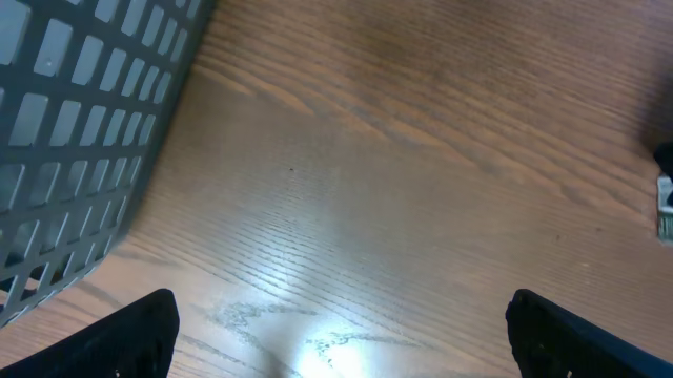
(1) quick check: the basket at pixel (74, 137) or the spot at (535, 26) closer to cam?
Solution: basket at pixel (74, 137)
